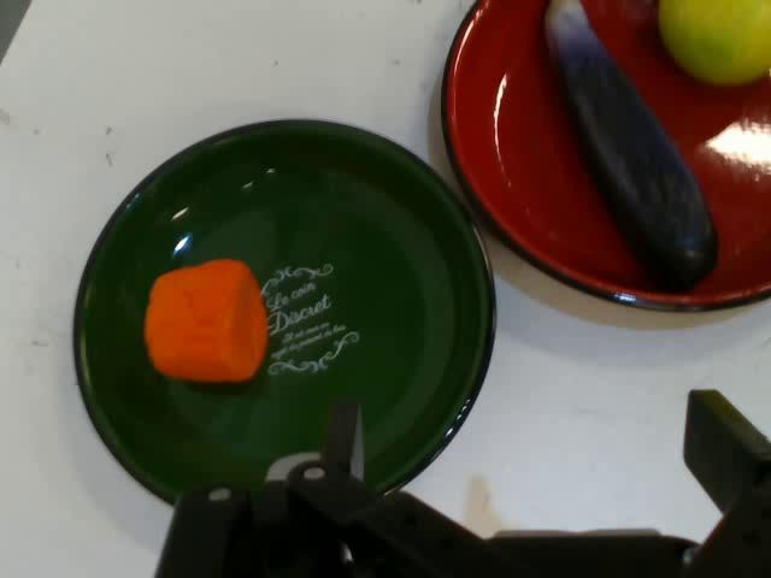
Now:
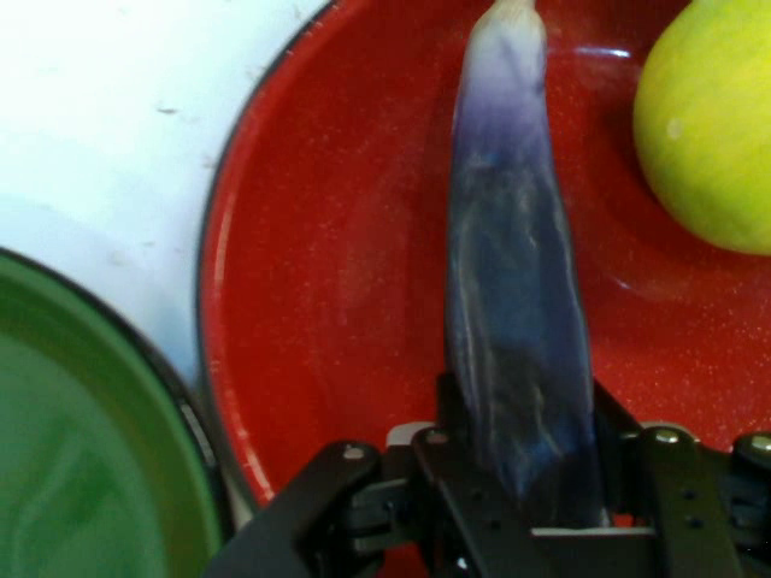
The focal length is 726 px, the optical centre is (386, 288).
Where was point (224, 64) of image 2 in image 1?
[422, 35]
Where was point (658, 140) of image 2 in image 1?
[674, 23]
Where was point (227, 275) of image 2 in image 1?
[458, 122]
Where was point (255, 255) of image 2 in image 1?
[467, 117]
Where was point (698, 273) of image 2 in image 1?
[708, 104]
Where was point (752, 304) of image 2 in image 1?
[741, 115]
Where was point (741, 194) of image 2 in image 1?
[721, 36]
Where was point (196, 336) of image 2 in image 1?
[448, 152]
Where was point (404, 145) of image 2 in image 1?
[531, 60]
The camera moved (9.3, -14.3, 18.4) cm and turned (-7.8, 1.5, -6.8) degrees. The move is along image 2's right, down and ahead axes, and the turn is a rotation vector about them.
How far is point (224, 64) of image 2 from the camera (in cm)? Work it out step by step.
In image 1: (422, 35)
Lens distortion: small
Corrected for the turn = (422, 35) rotated by (7.8, -1.5, 6.8) degrees = (442, -76)
Disparity in x = 442 - 224 = 218 px
Pixels from centre = 442 - 386 = 56 px
Depth = (focal length · move right - pixels from centre · move ahead) / disparity = (726 · 9.3 - 56 · 18.4) / 218 = (6751.8 - 1030.4) / 218 = 5721.4 / 218 = 26.2 cm
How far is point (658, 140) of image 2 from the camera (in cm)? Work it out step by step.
In image 1: (674, 23)
Lens distortion: small
Corrected for the turn = (674, 23) rotated by (7.8, -1.5, 6.8) degrees = (705, -54)
Disparity in y = -54 - 140 = -194 px
Pixels from centre = -54 - 288 = -342 px
Depth = (focal length · move down - pixels from centre · move ahead) / disparity = (726 · (-14.3) - (-342) · 18.4) / (-194) = (-10381.8 - (-6292.8)) / (-194) = -4089 / (-194) = 21.1 cm
